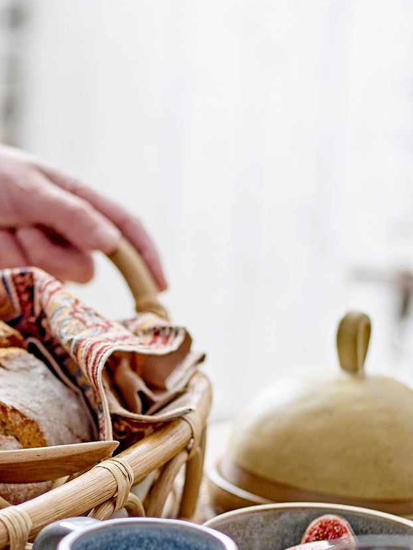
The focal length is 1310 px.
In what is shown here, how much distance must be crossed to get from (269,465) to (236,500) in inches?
1.7

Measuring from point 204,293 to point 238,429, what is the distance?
85.3 inches

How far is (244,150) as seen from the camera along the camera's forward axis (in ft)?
10.9

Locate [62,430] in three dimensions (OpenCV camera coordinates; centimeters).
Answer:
(-12, 13, 108)

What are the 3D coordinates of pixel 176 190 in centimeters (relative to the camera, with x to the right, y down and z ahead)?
(-8, -22, 347)

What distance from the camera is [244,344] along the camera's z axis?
3332 mm

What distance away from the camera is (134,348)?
3.66 feet

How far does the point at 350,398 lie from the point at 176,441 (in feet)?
0.73

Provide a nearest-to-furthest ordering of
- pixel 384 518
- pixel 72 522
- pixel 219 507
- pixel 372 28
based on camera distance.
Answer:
pixel 72 522, pixel 384 518, pixel 219 507, pixel 372 28

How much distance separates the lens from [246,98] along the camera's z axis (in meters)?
3.31

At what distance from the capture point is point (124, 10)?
355 cm

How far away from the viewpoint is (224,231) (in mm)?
3383

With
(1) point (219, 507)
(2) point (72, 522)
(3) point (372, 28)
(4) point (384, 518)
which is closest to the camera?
(2) point (72, 522)

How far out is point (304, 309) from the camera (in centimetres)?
326

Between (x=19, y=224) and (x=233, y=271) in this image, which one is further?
(x=233, y=271)

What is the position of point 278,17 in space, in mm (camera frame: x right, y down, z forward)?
(166, -606, 3227)

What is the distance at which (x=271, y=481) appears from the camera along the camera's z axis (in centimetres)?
118

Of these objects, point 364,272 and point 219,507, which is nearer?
point 219,507

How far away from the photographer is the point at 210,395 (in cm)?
119

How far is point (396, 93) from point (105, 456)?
2259 millimetres

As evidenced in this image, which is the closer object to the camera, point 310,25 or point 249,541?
point 249,541

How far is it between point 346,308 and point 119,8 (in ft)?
3.34

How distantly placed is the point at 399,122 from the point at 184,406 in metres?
2.12
